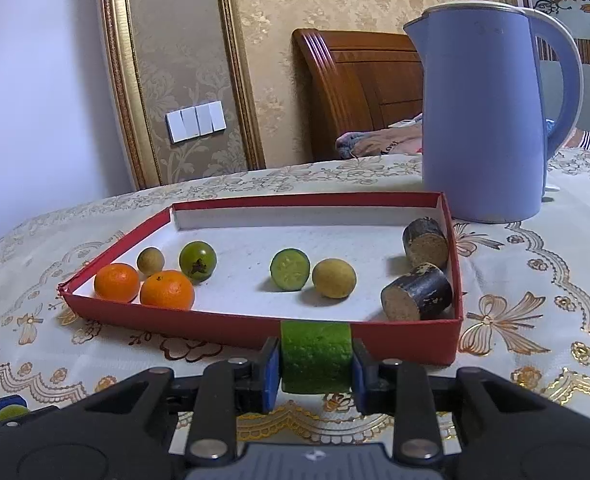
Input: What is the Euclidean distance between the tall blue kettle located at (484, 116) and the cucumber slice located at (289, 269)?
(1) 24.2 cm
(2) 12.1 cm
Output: 1
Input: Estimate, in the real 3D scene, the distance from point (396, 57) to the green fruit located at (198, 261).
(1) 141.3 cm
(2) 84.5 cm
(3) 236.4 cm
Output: 1
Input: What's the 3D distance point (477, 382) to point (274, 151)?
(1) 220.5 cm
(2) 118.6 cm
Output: 2
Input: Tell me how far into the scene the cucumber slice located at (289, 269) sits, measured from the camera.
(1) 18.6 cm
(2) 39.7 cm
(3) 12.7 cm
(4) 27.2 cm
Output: 4
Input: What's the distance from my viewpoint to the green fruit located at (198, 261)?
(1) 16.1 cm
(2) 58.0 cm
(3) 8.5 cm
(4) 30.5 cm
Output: 4
